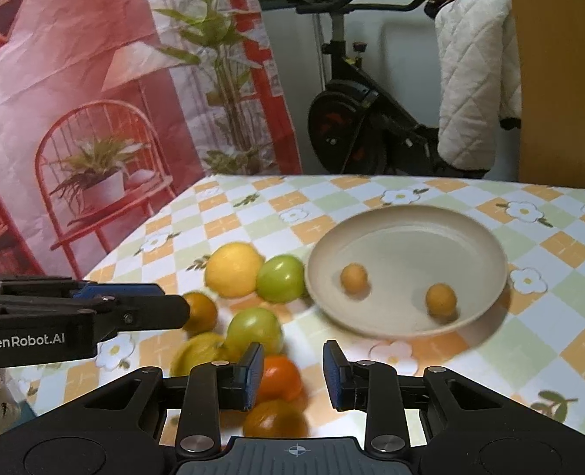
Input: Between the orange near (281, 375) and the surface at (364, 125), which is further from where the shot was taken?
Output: the surface at (364, 125)
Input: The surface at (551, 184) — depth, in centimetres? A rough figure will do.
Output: 49 centimetres
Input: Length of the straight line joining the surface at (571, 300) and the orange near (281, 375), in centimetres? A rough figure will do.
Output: 28 centimetres
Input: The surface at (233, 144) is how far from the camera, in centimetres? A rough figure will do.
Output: 112 centimetres
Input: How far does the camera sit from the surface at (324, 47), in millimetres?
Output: 1168 millimetres
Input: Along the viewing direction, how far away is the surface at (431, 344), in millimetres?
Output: 235 millimetres
